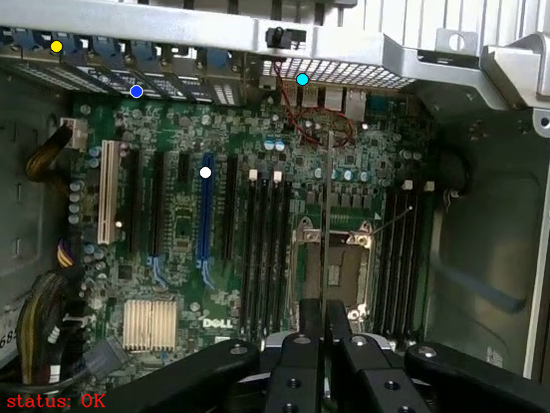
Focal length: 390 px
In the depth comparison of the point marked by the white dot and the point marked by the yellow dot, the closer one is the point marked by the yellow dot.
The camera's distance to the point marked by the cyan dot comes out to 0.274 m.
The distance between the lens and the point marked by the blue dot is 0.306 m.
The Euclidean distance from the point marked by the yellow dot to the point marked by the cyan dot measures 0.151 m.
